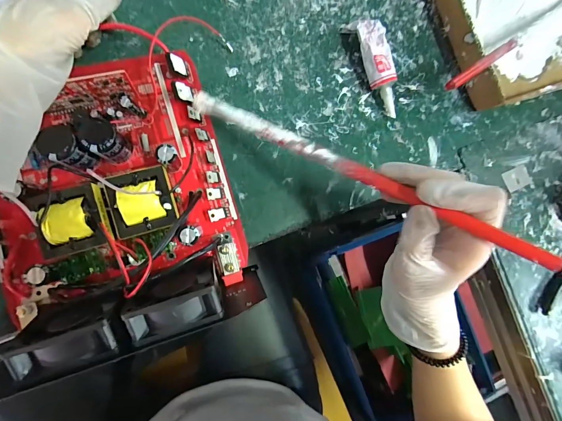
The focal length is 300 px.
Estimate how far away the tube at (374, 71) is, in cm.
28.1
